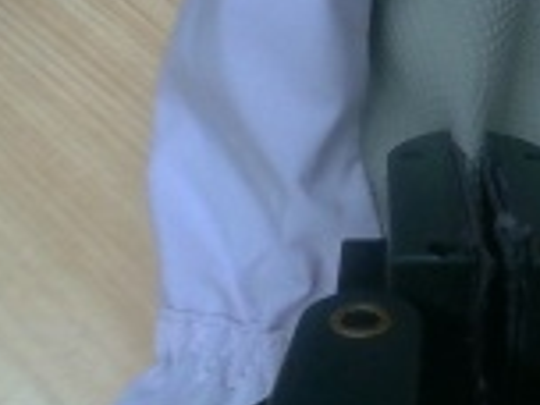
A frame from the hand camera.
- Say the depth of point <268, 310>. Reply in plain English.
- Roughly 11.4 centimeters.
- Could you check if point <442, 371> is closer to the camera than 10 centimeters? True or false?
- True
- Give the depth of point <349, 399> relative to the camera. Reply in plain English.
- 6.2 centimeters.
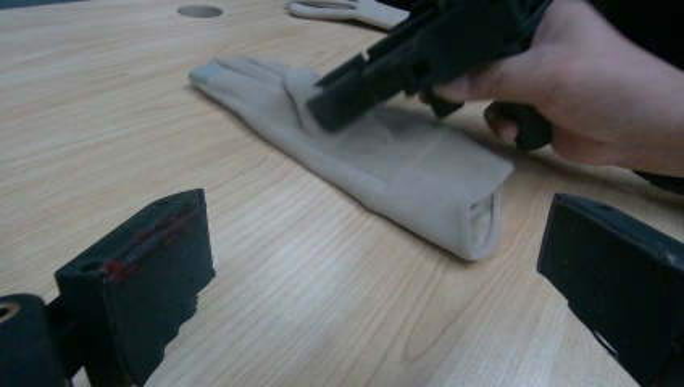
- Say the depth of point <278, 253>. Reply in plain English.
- Roughly 16.1 centimeters.
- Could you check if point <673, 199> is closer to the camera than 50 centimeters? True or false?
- True
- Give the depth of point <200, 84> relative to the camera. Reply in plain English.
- 25.3 centimeters.
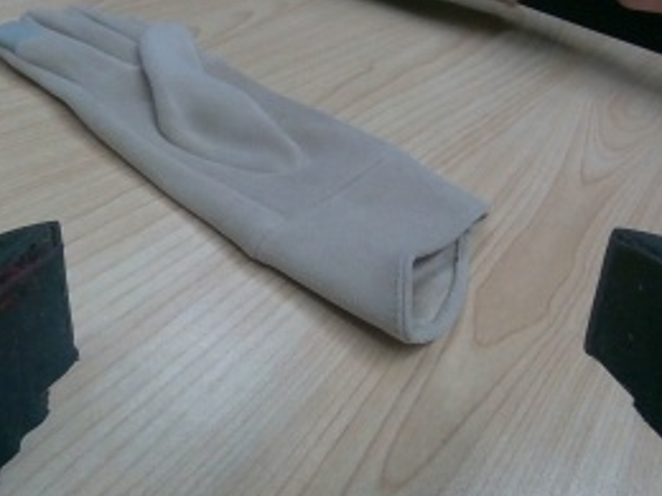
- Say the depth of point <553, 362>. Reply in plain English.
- Roughly 17.6 centimeters.
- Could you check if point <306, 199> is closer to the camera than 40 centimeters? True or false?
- True
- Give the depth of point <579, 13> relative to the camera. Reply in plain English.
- 45.5 centimeters.
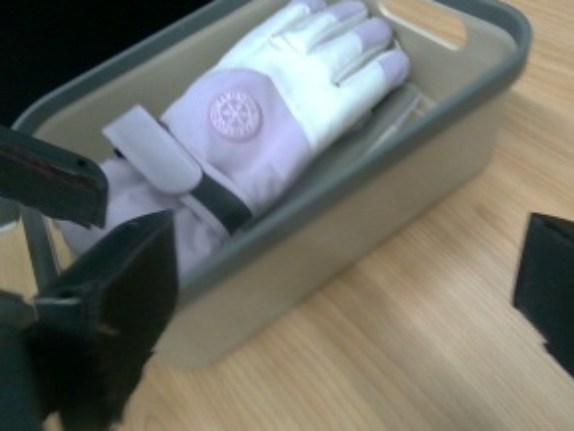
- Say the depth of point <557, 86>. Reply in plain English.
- Roughly 29.5 centimeters.
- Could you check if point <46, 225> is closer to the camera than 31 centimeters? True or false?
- True
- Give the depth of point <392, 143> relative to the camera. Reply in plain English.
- 18.6 centimeters.
